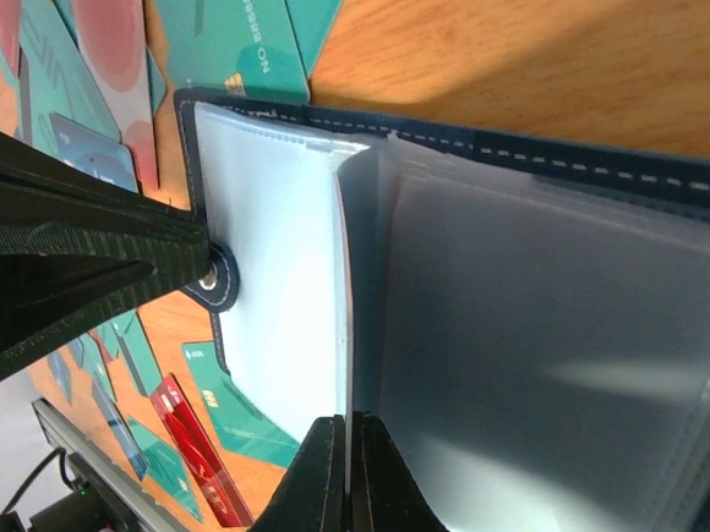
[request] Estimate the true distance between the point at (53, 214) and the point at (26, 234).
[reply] Just about 7mm.
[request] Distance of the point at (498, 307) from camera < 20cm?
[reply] Yes
